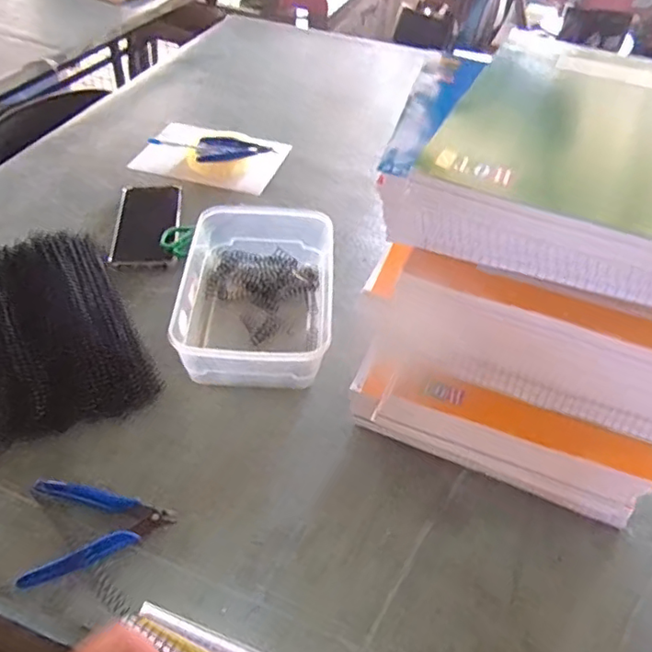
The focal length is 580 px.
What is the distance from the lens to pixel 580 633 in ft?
1.468

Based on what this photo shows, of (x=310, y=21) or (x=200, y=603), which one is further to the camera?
(x=310, y=21)

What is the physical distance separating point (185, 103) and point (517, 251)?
0.867 m

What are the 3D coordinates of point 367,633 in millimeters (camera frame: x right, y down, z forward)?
(31, 233, 442)

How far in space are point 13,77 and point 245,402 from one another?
133.1 centimetres

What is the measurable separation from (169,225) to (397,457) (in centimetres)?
43.2

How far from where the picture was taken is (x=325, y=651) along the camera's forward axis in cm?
43.5

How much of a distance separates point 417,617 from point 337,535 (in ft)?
0.289

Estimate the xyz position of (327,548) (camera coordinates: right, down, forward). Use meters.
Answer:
(0.001, 0.185, 0.483)

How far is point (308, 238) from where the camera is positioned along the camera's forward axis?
723mm

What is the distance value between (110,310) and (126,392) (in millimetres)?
109

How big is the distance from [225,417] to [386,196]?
291 millimetres

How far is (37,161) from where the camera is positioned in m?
0.876

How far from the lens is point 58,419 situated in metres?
0.557

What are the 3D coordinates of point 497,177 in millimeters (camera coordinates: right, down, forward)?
(97, -85, 331)

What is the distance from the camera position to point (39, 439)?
545mm

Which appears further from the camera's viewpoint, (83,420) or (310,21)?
(310,21)

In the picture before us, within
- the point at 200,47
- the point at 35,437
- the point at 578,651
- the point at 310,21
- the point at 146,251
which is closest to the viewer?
the point at 578,651

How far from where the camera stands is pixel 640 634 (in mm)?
451

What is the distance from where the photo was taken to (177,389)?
0.590 m

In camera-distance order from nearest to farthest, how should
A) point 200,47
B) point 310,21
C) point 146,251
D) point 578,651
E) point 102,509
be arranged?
point 578,651, point 102,509, point 146,251, point 200,47, point 310,21

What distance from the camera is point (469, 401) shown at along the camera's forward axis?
0.453 m

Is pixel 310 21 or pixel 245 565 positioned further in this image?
pixel 310 21
